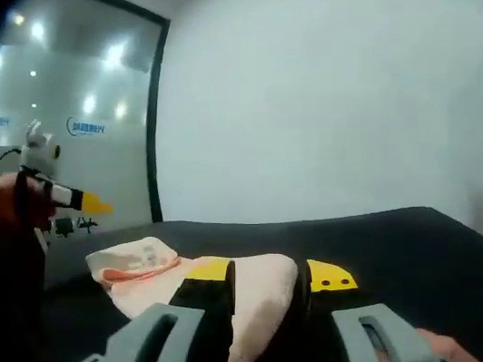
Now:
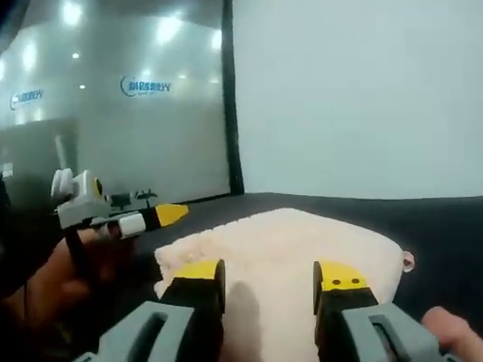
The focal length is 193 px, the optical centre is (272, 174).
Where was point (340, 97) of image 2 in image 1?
[224, 143]
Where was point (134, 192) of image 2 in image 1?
[76, 220]
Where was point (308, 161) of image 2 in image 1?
[204, 194]
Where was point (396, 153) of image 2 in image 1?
[265, 187]
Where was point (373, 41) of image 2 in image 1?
[253, 92]
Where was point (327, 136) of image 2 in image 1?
[215, 175]
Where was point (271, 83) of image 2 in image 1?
[179, 129]
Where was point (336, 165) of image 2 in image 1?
[223, 198]
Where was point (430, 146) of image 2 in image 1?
[294, 179]
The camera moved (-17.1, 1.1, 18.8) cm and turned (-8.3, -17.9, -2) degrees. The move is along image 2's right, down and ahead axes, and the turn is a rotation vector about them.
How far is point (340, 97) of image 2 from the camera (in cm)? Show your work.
Match in image 1: (224, 143)
Lens distortion: too large to triangulate
Depth by eye ≈ 56.5 cm
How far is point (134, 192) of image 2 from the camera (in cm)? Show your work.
Match in image 1: (76, 220)
Lens distortion: too large to triangulate
Depth by eye ≈ 66.7 cm
